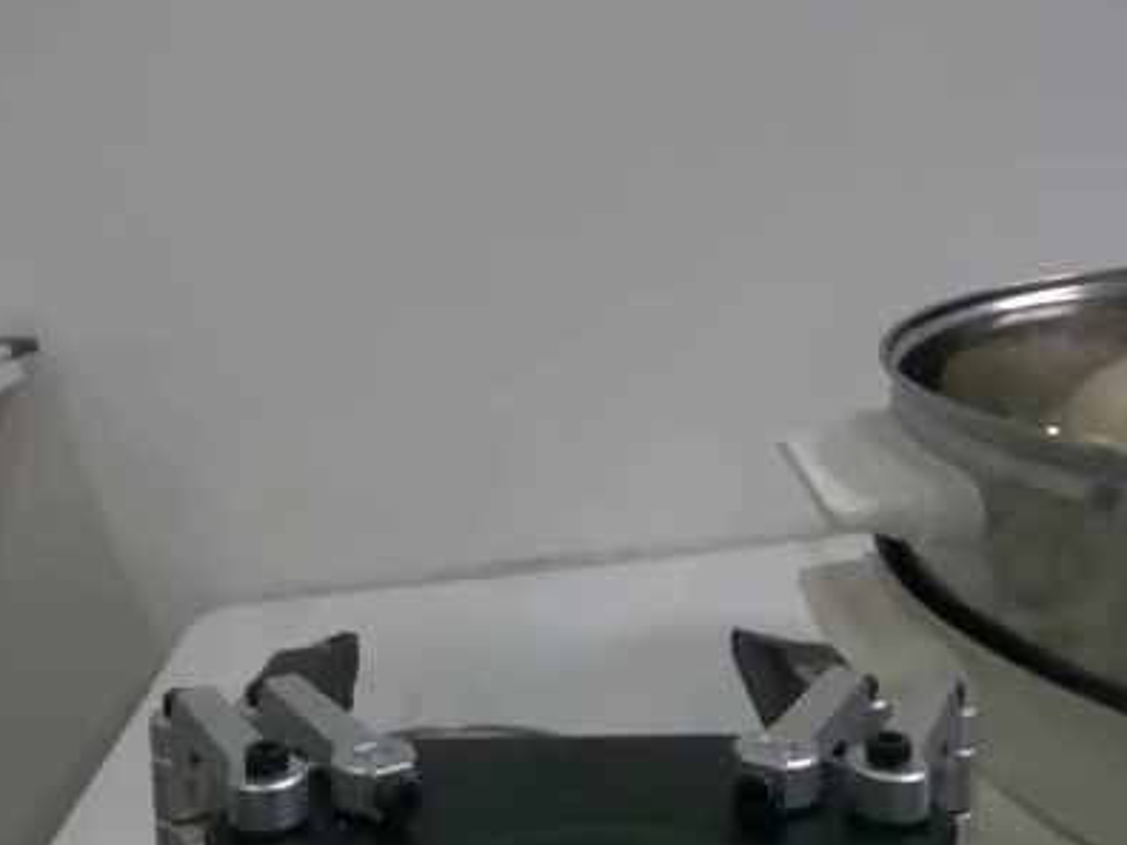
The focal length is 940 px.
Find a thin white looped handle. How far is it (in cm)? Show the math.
Position in the image: (885, 486)
Opposite edges: (806, 484), (960, 469)
Span in pixels = sqrt((960 - 806)**2 + (484 - 469)**2) = 155 px
True span ~ 4.7 cm
Depth = focal length * true span / span in pixels = 940 * 4.7 / 155 = 28.5 cm
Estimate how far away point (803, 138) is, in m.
0.625
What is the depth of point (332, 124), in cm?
63.3
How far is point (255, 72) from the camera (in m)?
0.625
